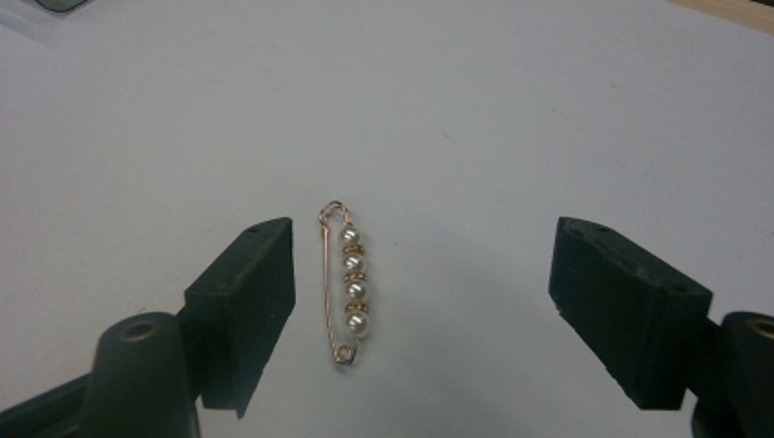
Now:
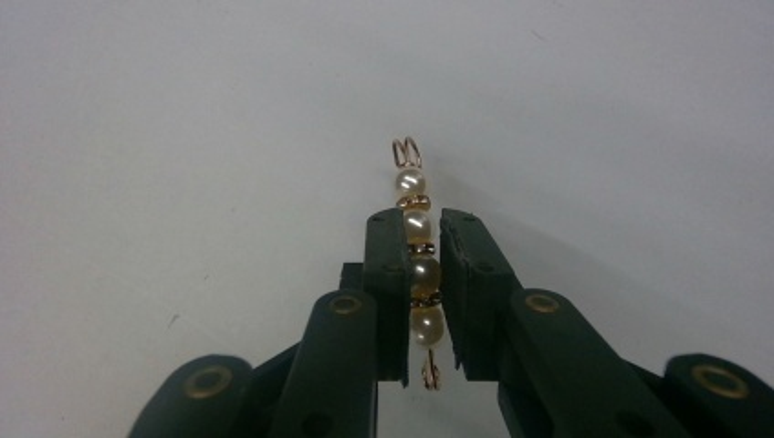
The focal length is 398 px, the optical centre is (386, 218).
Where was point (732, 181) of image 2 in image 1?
hidden
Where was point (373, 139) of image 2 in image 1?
[324, 190]
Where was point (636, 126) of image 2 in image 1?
[506, 199]
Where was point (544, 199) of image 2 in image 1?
[444, 240]
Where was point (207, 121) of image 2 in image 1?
[196, 165]
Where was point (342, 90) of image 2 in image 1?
[305, 156]
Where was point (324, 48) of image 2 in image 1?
[296, 129]
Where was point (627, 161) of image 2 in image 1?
[500, 220]
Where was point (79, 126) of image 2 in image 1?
[84, 158]
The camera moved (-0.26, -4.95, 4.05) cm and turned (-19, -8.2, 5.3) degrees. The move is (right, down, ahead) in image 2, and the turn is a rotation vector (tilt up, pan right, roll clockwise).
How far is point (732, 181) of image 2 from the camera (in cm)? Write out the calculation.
Match in image 1: hidden, so can't triangulate
Estimated depth: about 13.3 cm
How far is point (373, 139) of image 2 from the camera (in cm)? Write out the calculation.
Match in image 1: (324, 190)
Lens distortion: small
With the camera's turn undone = (324, 190) rotated by (19, 8.2, -5.3) degrees = (370, 54)
Disparity in y = 54 - 139 = -85 px
Pixels from centre = 54 - 218 = -164 px
Depth = (focal length * move down - pixels from centre * move ahead) / disparity = (398 * (-4.95) - (-164) * 4.05) / (-85) = (-1970.1 - (-664.2)) / (-85) = -1305.9 / (-85) = 15.4 cm
